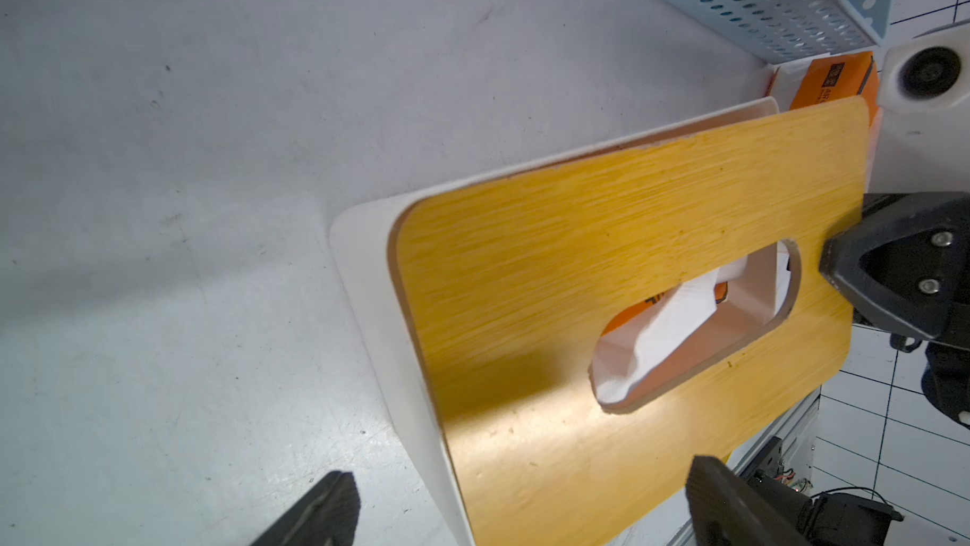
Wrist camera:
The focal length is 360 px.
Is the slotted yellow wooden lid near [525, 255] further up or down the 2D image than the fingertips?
up

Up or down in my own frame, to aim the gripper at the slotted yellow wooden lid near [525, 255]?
up

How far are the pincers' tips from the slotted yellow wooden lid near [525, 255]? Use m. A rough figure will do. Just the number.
0.06

